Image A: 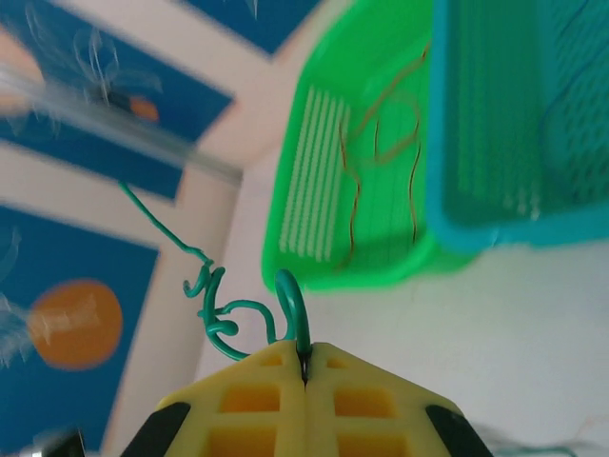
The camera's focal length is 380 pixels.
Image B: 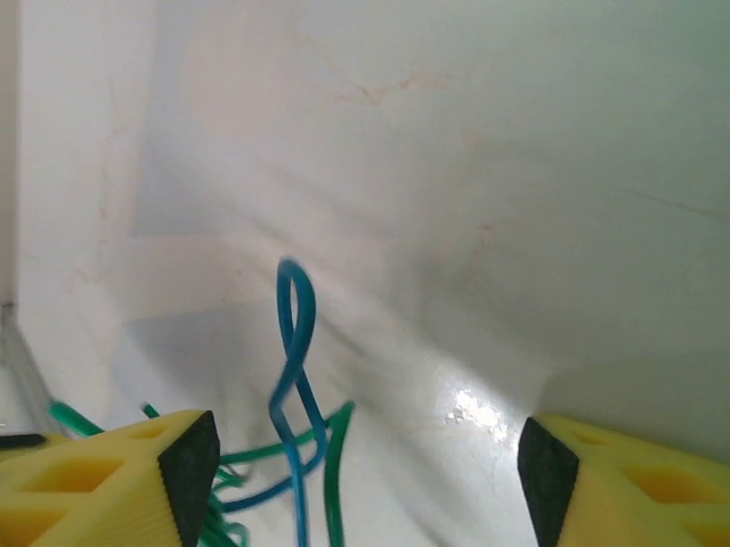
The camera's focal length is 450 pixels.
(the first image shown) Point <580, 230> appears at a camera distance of 16.4 cm.
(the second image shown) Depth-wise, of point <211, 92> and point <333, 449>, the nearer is point <333, 449>.
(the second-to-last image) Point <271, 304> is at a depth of 60.0 cm.
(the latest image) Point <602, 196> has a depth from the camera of 8.3 cm.
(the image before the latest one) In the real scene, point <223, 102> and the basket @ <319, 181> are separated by 32.9 cm, point to point.
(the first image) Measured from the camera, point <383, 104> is 50.4 cm away.
